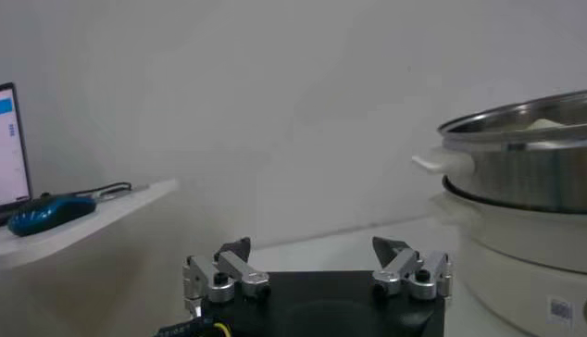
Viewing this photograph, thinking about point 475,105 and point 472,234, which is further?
point 475,105

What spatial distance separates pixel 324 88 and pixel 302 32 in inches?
4.84

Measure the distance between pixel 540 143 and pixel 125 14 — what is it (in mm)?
768

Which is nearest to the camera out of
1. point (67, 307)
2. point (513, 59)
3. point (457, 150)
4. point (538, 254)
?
point (538, 254)

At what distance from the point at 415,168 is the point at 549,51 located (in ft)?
1.135

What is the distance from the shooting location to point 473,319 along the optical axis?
0.351m

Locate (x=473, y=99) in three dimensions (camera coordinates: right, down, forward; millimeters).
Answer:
(379, -145, 632)

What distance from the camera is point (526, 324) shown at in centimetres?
30.6

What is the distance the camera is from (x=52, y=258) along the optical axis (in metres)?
0.787

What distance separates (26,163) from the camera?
23.74 inches

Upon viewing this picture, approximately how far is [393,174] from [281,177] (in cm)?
25.0

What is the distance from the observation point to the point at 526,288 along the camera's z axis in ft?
0.965

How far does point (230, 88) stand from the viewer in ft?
2.193

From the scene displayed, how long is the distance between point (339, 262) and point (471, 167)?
0.326m

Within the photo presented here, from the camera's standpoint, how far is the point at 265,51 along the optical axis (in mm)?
649

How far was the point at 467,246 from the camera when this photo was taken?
373mm

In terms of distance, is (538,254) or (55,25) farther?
(55,25)

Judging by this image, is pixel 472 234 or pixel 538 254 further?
pixel 472 234

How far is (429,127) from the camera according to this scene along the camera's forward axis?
65.0 cm

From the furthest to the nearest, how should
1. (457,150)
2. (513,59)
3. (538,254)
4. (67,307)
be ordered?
1. (67,307)
2. (513,59)
3. (457,150)
4. (538,254)

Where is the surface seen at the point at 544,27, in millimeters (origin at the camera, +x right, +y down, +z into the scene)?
(499, -280, 596)

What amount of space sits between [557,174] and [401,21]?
0.481 metres

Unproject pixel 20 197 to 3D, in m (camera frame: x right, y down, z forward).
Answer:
(-0.530, 0.057, 0.589)
